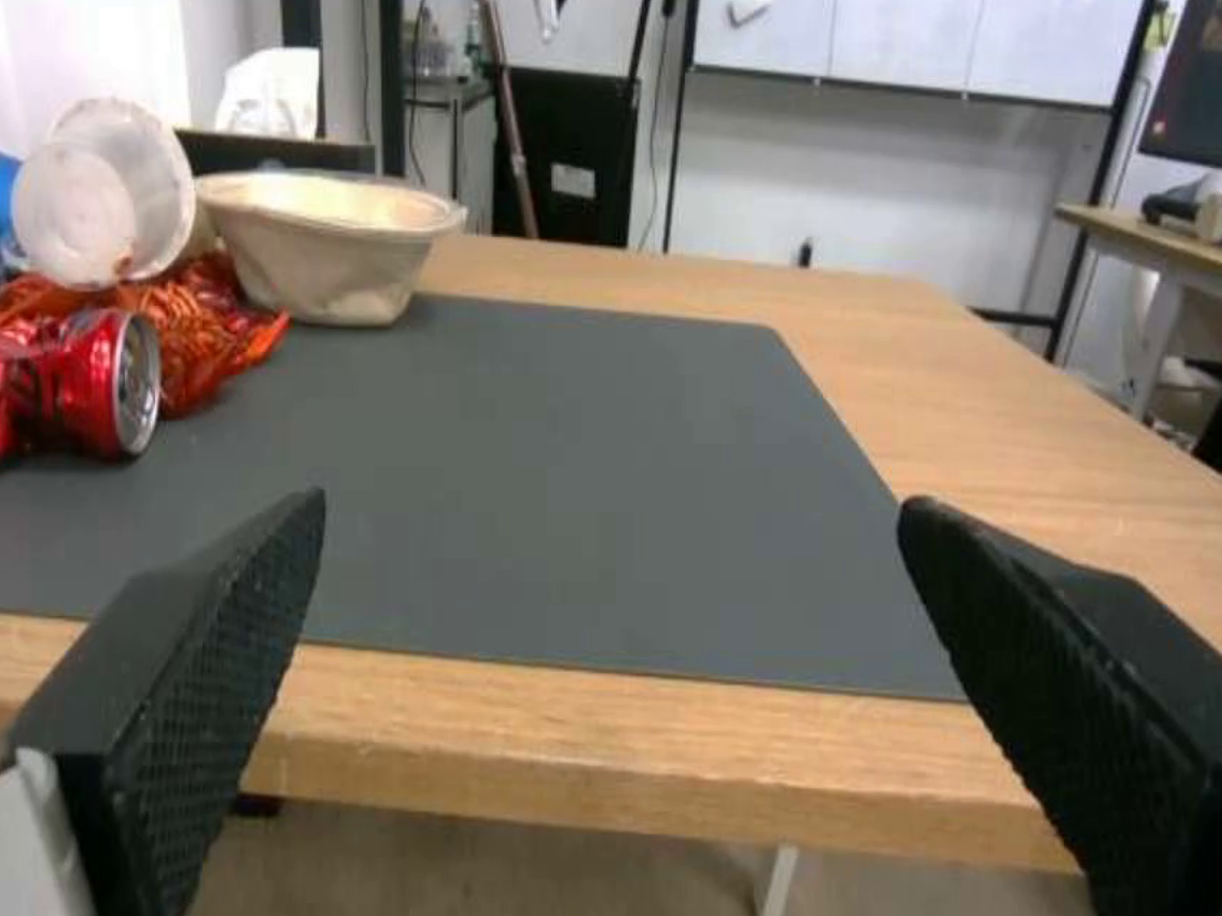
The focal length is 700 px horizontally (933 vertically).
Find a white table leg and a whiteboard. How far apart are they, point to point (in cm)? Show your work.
White table leg: pixel (770, 896), depth ≈ 103.8 cm
Whiteboard: pixel (1057, 27), depth ≈ 231.0 cm
Difference in the image plane ≈ 213.1 cm
Depth difference = 231.0 - 103.8 = 127.2 cm
Total distance = √(difference in the image plane² + depth difference²) = √(213.1² + 127.2²) = 248.2 cm
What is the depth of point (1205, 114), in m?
1.08
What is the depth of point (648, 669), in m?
0.27
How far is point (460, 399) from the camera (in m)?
0.46
